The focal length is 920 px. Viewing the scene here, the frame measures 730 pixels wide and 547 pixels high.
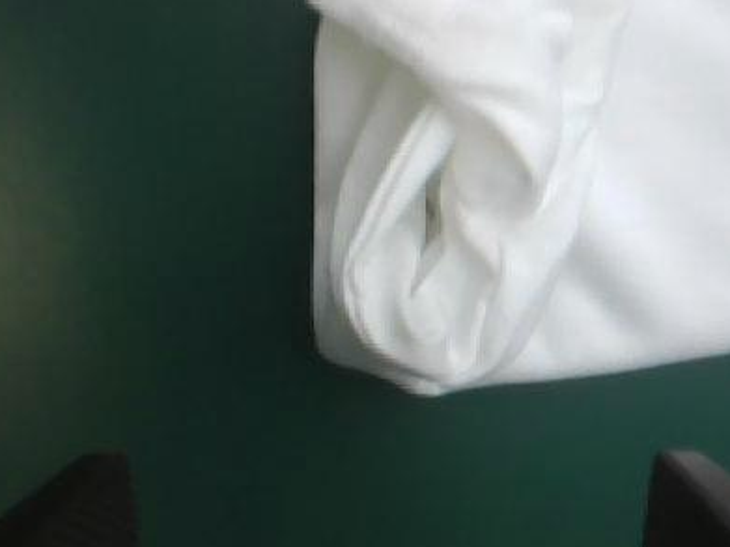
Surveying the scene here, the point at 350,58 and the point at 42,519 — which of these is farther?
the point at 350,58

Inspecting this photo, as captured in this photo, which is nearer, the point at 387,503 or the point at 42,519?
the point at 42,519

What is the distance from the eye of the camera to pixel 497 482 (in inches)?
8.07

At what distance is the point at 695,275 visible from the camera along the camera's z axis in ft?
0.639

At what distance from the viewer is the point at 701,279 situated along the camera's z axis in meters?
0.195

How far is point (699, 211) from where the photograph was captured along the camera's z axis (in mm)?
192

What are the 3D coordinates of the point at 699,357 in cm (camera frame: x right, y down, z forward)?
(7.3, 1.8, 20.0)

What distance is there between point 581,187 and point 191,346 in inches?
3.43

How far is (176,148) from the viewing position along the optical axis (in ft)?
0.616

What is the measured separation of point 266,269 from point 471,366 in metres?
0.048

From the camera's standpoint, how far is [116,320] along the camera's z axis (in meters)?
0.194

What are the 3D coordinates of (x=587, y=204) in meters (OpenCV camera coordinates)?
(0.046, -0.014, 0.189)

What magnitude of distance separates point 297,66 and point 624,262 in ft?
0.259

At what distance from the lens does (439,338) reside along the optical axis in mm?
174

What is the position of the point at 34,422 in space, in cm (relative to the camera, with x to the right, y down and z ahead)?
(-7.0, 3.2, 19.9)

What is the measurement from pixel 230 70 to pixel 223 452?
8.2cm

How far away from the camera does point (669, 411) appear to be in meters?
0.202

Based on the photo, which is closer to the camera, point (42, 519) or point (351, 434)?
point (42, 519)

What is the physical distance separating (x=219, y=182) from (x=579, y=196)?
7.2 cm

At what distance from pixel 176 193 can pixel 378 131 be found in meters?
0.045

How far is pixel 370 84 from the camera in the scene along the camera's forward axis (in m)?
0.179
